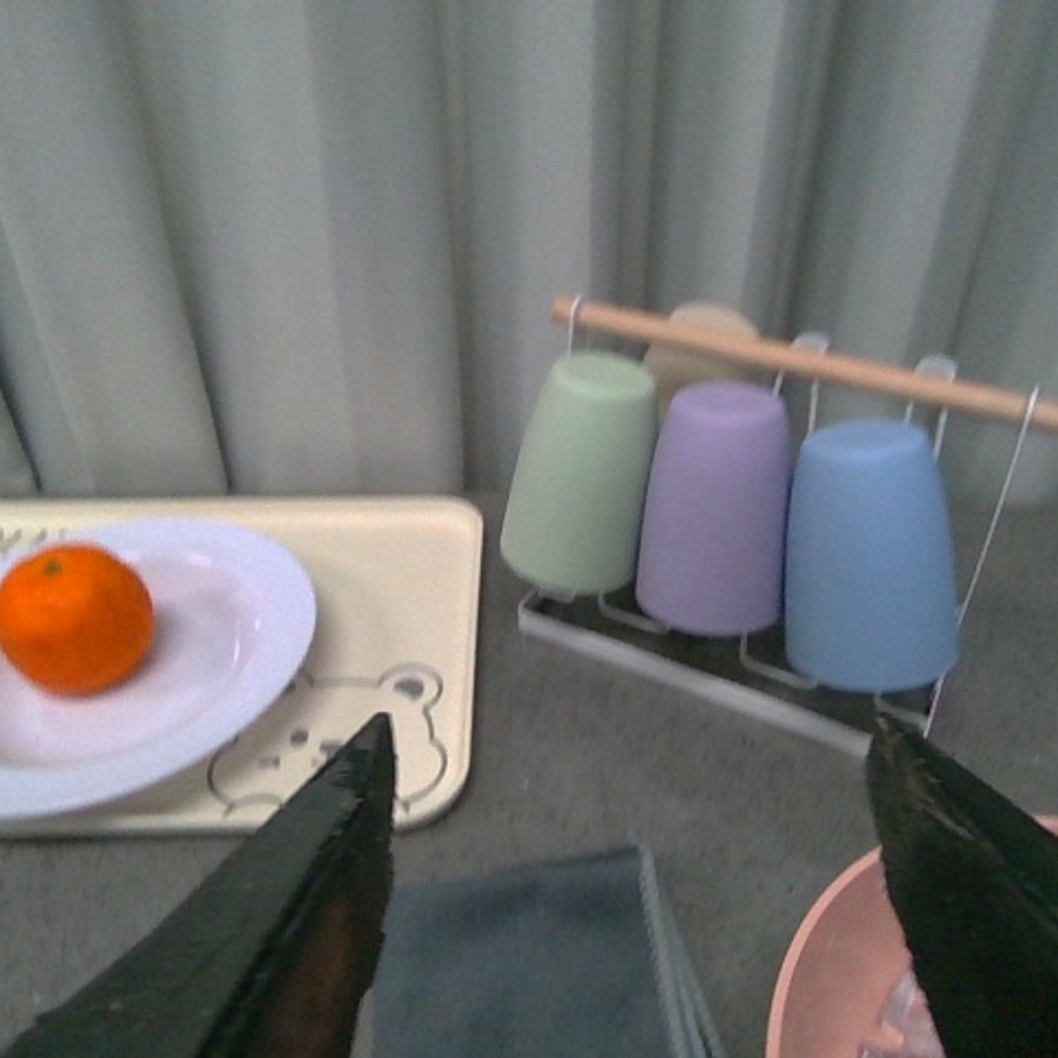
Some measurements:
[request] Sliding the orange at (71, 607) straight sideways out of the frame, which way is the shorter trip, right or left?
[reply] left
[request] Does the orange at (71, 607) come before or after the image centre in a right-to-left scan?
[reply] after
